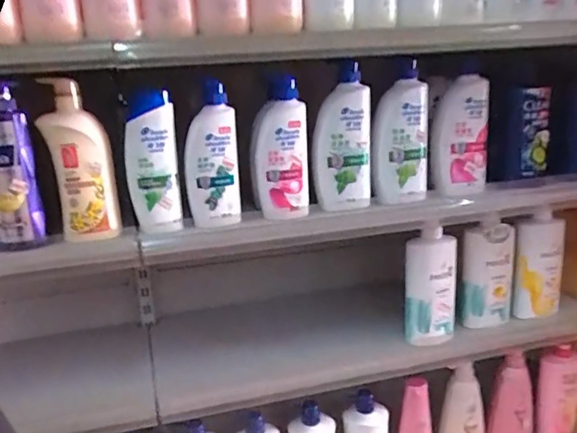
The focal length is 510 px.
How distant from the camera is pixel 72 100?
68.9cm

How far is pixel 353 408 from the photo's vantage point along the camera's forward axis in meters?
1.033

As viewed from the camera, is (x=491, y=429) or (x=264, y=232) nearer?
(x=264, y=232)

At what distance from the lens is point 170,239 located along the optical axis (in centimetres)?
79.2

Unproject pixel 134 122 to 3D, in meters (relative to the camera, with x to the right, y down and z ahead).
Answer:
(-0.216, -0.132, 0.711)

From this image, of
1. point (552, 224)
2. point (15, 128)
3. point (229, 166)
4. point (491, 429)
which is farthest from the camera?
point (491, 429)

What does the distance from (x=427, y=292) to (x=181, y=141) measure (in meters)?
0.563

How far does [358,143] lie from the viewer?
0.842 m

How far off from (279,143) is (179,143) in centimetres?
15.4

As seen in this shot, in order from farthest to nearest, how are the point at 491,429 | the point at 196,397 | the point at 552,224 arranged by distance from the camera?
the point at 491,429 > the point at 552,224 > the point at 196,397

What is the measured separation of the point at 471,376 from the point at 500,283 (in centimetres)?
20.8

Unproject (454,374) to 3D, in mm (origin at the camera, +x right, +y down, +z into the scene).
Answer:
(346, 331, 1102)

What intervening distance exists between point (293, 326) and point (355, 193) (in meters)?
0.486

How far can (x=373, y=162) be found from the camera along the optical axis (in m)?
0.873

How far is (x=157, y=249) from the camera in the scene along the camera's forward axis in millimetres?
782

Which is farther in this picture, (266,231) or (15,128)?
(266,231)

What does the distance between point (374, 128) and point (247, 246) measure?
28.9 cm

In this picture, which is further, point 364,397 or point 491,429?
point 491,429

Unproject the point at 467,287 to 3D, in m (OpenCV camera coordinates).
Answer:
(0.367, 0.147, 1.084)

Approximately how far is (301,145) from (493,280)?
0.539 metres

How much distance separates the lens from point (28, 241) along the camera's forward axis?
709 millimetres

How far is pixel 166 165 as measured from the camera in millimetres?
739

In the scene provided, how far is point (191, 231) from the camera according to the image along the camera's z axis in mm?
791
